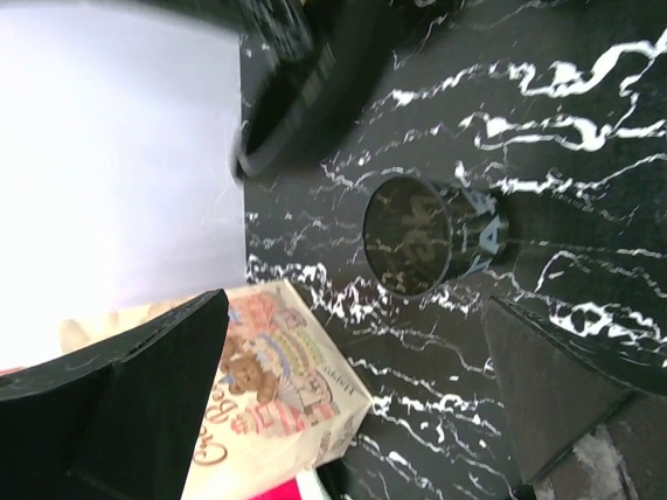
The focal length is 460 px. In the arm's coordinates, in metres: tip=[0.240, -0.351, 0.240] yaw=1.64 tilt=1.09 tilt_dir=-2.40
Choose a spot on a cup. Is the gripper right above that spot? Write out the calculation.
Cup: at (407, 250)
Where the gripper would land: (624, 257)
Offset right in the image ≈ -0.108 m
Offset up in the image ≈ 0.000 m
Image right, in the arm's axes = (cos(yaw), sin(yaw)) = (cos(1.64), sin(1.64)) = (-0.069, 0.998)
Image up, in the arm's axes = (-sin(yaw), cos(yaw)) = (-0.998, -0.069)
Move = offset right × image right + offset up × image up = -0.108 × (-0.069, 0.998) + 0.000 × (-0.998, -0.069) = (0.007, -0.108) m
Goal = tip + move = (0.240, -0.351) + (0.007, -0.108) = (0.247, -0.459) m
Distance to move = √(0.007² + (-0.108)²) = 0.108 m
Lined up (within 0.02 m)? 0.108 ≥ 0.02, so no
